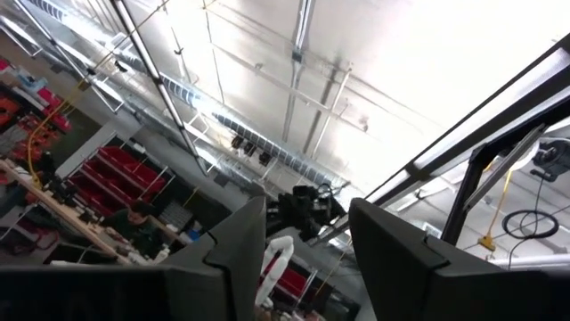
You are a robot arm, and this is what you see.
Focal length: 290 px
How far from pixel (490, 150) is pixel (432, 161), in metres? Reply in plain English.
They're about 0.95 m apart.
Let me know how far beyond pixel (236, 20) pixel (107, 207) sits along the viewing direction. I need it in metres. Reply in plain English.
The gap is 1.41 m.
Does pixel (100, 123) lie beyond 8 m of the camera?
No
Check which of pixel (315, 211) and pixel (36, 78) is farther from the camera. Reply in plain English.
The farther one is pixel (36, 78).
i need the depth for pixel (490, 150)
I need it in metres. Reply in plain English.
Maybe 0.89 m.
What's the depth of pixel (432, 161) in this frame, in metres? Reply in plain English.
1.79 m from the camera.
